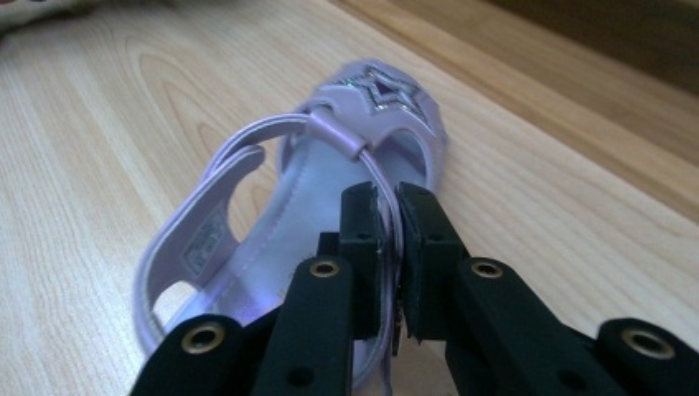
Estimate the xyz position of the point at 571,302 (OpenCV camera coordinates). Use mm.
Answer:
(89, 42, 143)

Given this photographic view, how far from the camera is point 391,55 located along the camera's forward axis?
0.23 m

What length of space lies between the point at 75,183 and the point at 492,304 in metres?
0.21

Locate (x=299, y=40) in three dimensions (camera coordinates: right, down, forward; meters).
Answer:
(-0.034, -0.108, 0.246)

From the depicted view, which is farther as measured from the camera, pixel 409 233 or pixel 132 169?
pixel 132 169

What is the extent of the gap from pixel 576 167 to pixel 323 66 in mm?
156

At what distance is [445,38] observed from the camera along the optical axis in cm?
22.5

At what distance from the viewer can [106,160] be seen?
19.2 cm

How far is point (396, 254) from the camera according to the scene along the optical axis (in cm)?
9.0

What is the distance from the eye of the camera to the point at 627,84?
0.20 meters

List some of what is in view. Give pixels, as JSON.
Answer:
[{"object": "thin ankle strap", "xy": [375, 175]}]

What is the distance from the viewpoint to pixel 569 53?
0.22 metres

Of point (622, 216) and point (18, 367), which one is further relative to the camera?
point (622, 216)

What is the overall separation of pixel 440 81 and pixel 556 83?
6.5cm

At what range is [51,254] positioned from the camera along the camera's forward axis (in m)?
0.16

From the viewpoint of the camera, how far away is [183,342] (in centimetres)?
5.6

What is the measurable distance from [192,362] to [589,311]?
14.9 cm

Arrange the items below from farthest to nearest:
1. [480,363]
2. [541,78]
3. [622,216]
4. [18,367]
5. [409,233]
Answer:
[541,78]
[622,216]
[18,367]
[409,233]
[480,363]
